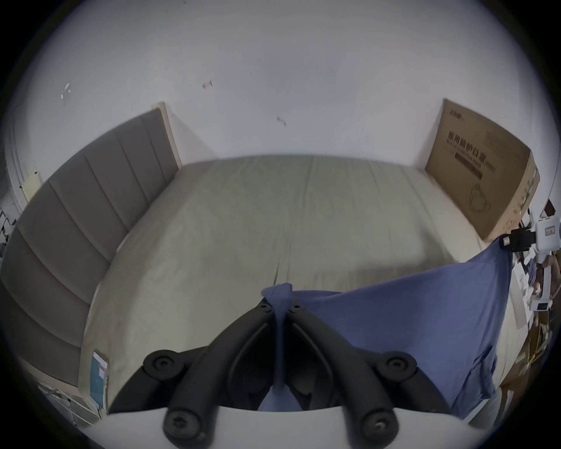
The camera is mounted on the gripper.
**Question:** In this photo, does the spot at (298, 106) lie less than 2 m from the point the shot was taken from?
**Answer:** yes

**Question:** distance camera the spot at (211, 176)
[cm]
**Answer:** 65 cm

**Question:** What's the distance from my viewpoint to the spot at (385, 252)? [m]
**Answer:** 0.37 m

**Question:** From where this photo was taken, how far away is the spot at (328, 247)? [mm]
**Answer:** 385 mm

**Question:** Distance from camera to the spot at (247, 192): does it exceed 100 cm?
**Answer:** no

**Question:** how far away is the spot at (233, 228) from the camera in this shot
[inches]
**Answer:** 17 in

